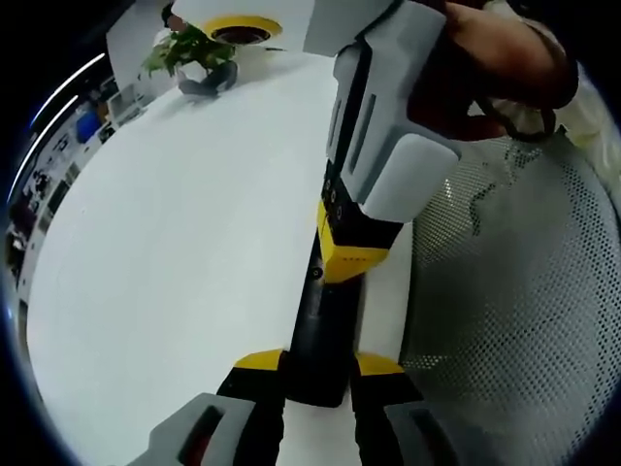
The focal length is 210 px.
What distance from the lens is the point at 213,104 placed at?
0.339 metres

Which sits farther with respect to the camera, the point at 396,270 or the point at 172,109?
the point at 172,109

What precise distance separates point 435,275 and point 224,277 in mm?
168

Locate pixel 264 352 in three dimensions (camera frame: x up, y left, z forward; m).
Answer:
(-0.054, 0.030, 0.096)

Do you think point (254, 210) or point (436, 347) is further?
point (254, 210)

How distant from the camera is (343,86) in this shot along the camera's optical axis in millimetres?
72

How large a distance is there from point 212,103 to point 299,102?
0.237m

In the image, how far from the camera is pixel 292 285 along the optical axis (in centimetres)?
15.0

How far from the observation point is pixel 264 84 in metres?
0.381

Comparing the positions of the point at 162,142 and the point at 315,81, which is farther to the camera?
the point at 315,81

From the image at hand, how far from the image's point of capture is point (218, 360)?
0.122 m

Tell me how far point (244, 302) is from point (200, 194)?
0.138 metres

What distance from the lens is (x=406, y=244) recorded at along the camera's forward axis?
165mm

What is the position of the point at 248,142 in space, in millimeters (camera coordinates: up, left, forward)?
(147, 98, 240)

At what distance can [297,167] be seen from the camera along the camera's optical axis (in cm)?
21.1

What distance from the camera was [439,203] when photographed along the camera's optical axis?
166 millimetres

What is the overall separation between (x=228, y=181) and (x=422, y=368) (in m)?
0.254

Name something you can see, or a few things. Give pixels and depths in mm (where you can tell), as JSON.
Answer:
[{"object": "white table", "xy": [175, 243], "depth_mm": 167}, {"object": "white mesh chair", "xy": [524, 291]}, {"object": "potted plant", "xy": [189, 53]}, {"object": "long black remote control", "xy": [325, 320], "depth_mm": 128}]
